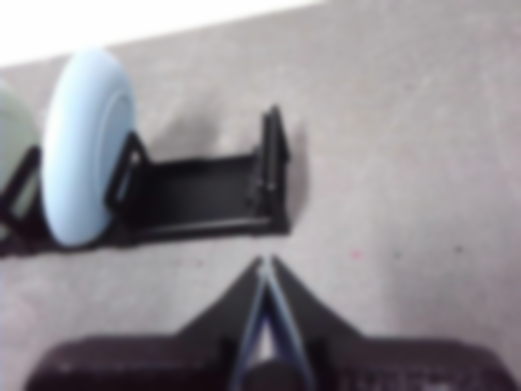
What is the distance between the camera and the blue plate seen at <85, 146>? 11.7in.
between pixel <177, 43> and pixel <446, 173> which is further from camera Pixel <177, 43>.
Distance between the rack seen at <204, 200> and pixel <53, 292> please 7.4in.
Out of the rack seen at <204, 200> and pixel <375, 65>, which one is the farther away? Pixel <375, 65>.
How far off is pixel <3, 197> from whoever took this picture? 15.7in.
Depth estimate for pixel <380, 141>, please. 17.0in.
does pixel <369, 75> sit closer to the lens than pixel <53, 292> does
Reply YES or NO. NO.
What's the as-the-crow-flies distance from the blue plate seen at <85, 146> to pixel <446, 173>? 13.6in.
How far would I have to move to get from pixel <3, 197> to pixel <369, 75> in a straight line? 18.8in.
